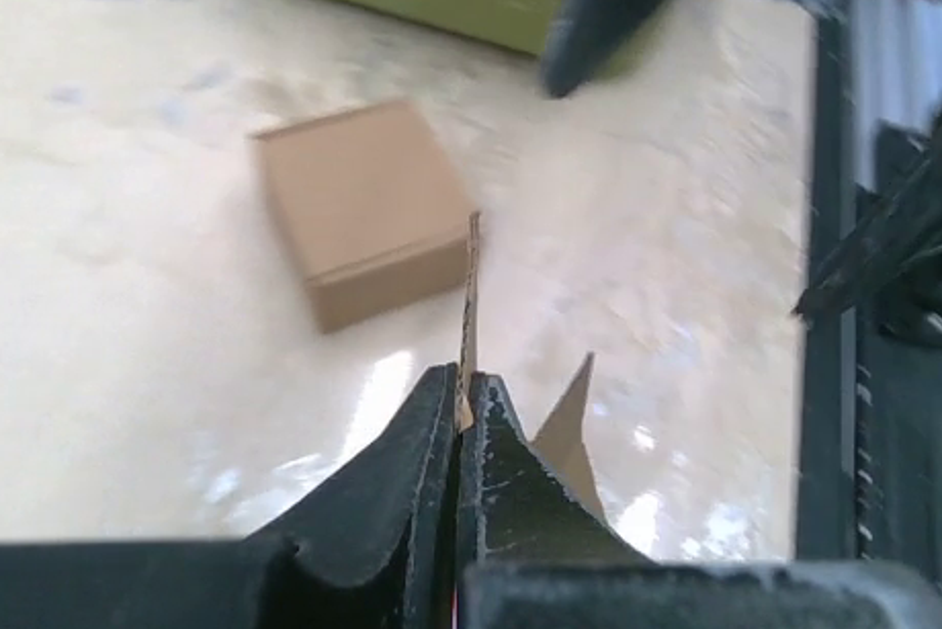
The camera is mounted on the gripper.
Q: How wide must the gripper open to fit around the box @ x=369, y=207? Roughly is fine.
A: 11 cm
